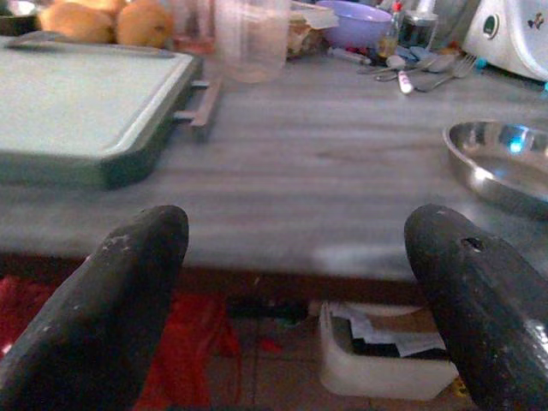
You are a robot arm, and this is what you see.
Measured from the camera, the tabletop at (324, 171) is 26.1 centimeters away.
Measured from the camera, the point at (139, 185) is 22.5 centimeters away.
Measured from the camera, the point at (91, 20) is 42.5 centimeters away.
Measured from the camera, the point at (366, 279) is 19.2 centimeters away.
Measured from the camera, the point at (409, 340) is 66.5 centimeters away.
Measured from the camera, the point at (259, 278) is 19.1 centimeters away.
